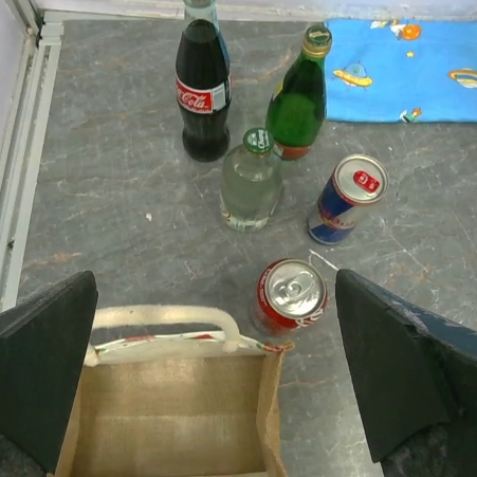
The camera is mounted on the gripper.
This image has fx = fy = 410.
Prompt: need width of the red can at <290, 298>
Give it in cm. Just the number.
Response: 6.4

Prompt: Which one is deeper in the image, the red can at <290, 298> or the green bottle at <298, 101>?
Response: green bottle

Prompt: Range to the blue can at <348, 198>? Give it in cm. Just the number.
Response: 38.5

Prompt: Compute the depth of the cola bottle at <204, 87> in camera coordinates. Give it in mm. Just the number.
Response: 405

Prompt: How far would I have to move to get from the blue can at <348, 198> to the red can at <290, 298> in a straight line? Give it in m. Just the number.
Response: 0.109

